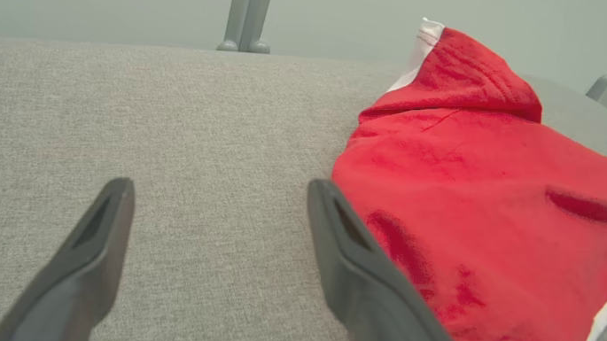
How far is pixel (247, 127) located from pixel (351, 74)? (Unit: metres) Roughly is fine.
Best guess: 0.18 metres.
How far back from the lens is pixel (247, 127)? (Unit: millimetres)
Estimated at 312 millimetres.
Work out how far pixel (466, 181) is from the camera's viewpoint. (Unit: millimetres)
275 millimetres or so.
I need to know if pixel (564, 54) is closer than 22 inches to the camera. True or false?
False
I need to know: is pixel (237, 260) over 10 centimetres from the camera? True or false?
True
